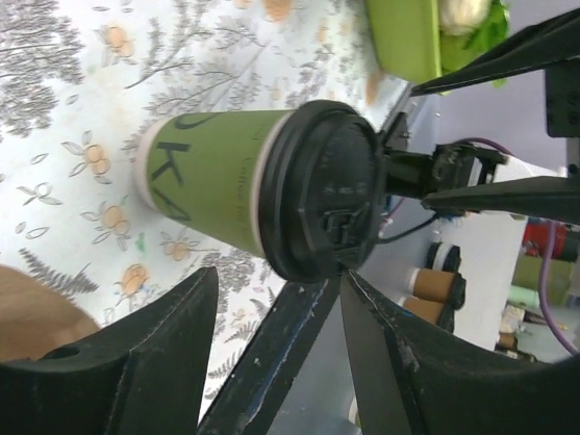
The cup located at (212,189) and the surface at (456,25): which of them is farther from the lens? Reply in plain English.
Comparing the surface at (456,25) and the cup located at (212,189), the more distant object is the surface at (456,25).
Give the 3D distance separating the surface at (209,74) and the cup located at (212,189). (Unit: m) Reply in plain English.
Measured point to point, the surface at (209,74) and the cup located at (212,189) are 0.117 meters apart.
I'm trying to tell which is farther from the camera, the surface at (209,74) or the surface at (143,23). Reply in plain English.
For the surface at (209,74) versus the surface at (143,23), the deeper object is the surface at (209,74).
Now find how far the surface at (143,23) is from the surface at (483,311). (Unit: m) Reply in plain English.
From the surface at (483,311) to the surface at (143,23) it is 2.596 meters.
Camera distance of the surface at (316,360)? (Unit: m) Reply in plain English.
In camera coordinates, the surface at (316,360) has a depth of 0.527 meters.
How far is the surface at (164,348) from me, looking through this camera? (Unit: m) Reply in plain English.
The range from the camera to the surface at (164,348) is 0.085 meters.
